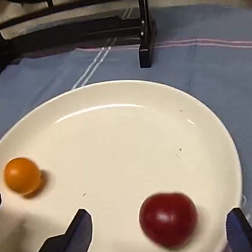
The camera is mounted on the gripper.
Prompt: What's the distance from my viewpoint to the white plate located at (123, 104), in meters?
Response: Approximately 0.278m.

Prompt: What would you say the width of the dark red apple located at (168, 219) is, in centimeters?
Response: Approximately 4.1cm.

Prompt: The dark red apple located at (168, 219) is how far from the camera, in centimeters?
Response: Approximately 15.7cm.

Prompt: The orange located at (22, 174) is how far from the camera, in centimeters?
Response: Approximately 20.8cm.

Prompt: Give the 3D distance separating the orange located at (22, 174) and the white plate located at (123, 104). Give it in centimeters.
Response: Approximately 13.5cm.

